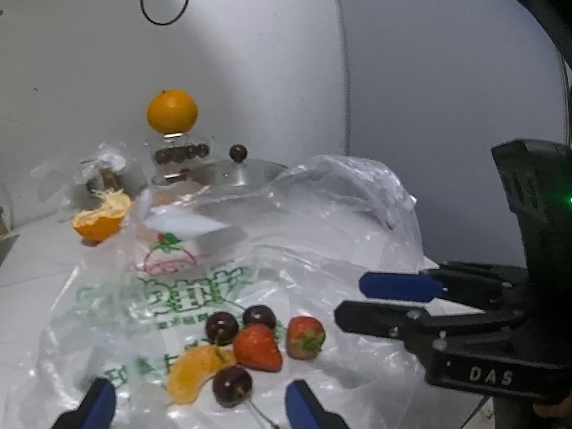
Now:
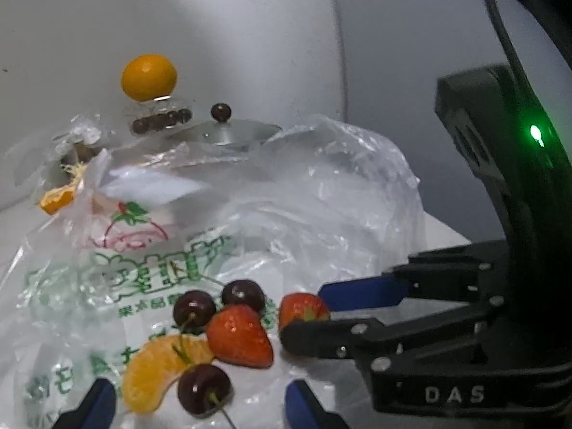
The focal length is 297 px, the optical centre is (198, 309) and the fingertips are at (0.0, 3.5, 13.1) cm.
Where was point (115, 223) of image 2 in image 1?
[152, 251]
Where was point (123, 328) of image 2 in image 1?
[162, 339]
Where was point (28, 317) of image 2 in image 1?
[85, 325]
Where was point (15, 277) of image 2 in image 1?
[72, 291]
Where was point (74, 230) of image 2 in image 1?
[122, 256]
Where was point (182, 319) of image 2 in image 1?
[213, 333]
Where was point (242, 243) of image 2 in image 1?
[256, 274]
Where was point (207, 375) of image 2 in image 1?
[235, 374]
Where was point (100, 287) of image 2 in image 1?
[141, 304]
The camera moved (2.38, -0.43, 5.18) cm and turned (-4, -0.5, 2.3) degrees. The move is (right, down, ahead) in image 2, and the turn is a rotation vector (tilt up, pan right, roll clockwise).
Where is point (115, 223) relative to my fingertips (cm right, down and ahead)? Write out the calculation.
Match in image 1: (152, 251)
Lens distortion: too large to triangulate
Depth ≈ 21.1 cm
Right of the camera ≈ -6.3 cm
Down from the camera ≈ -6.5 cm
From the fingertips = (right, down, depth) − fingertips = (-6.3, -6.5, 21.1) − (0.0, 3.5, 13.1) = (-6.3, -10.0, 8.0) cm
Is that point where the fingertips would close? no
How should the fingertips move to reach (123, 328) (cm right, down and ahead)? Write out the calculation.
Match in image 1: (162, 339)
Lens distortion: small
Without the rotation = (162, 339) rotated by (4, 0.5, -2.3) degrees = (166, 320)
Parallax in x = 166 − 123 = 43 px
Pixels from centre = 166 − 198 = -32 px
Depth = (focal length × move right − pixels from centre × move ahead) ÷ parallax = (297 × 2.38 − (-32) × 5.18) ÷ 43 = (706.86 − (-165.76)) ÷ 43 = 872.62 ÷ 43 = 20.3 cm
Right of the camera ≈ -5.3 cm
Down from the camera ≈ 1.3 cm
From the fingertips = (right, down, depth) − fingertips = (-5.3, 1.3, 20.3) − (0.0, 3.5, 13.1) = (-5.3, -2.2, 7.2) cm
Is that point where the fingertips would close? no
